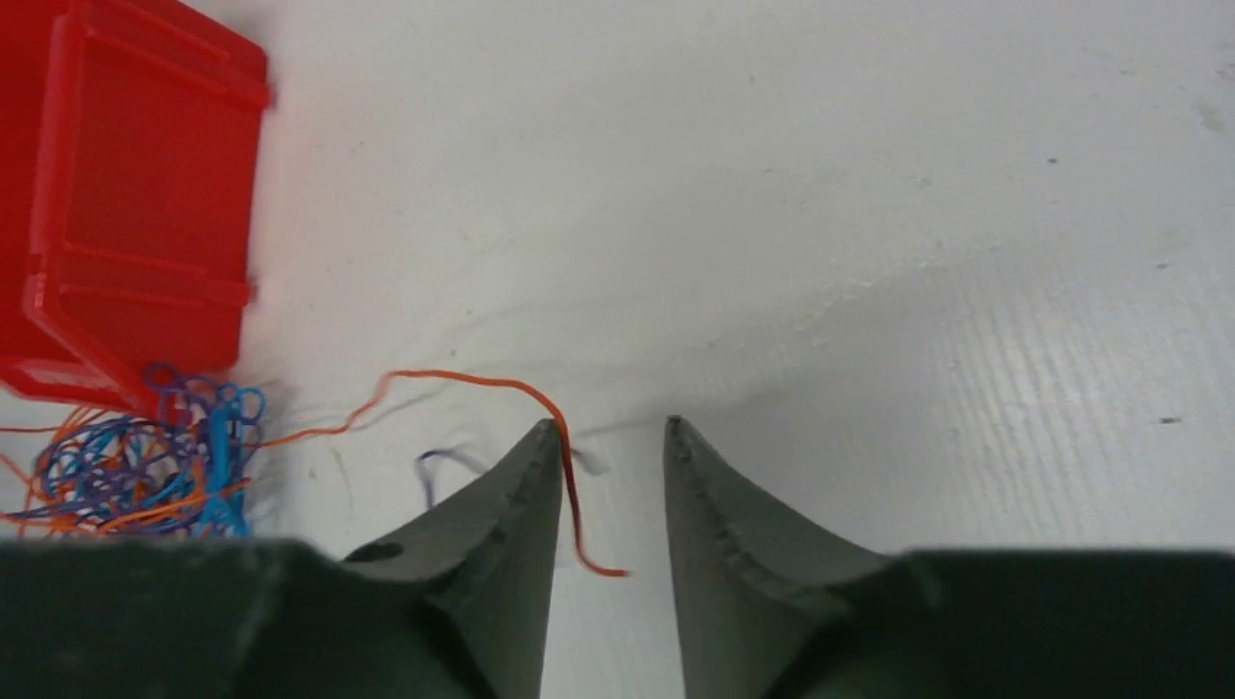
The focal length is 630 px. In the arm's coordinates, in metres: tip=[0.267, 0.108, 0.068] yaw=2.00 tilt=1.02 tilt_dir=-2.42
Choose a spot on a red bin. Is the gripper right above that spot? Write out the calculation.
Red bin: at (134, 93)
Where the gripper would land: (682, 414)
Offset right in the image ≈ -0.198 m
Offset up in the image ≈ 0.120 m
Image right, in the arm's axes = (cos(yaw), sin(yaw)) = (cos(2.00), sin(2.00)) = (-0.416, 0.909)
Image up, in the arm's axes = (-sin(yaw), cos(yaw)) = (-0.909, -0.416)
Move = offset right × image right + offset up × image up = -0.198 × (-0.416, 0.909) + 0.120 × (-0.909, -0.416) = (-0.027, -0.230) m
Target = tip + move = (0.267, 0.108) + (-0.027, -0.230) = (0.240, -0.122) m
Distance to move = √((-0.027)² + (-0.230)²) = 0.232 m
Lined up (within 0.02 m)? 0.232 ≥ 0.02, so no
